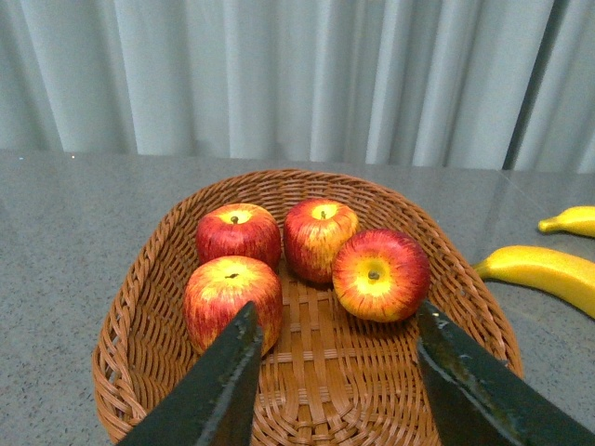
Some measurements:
Are the gripper fingertips closer than 41 centimetres to the streaked apple at (381, 267)? Yes.
Are the gripper fingertips closer than 51 centimetres to the banana at (559, 273)? Yes.
Are the gripper fingertips closer than 35 centimetres to the wicker basket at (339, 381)? Yes.
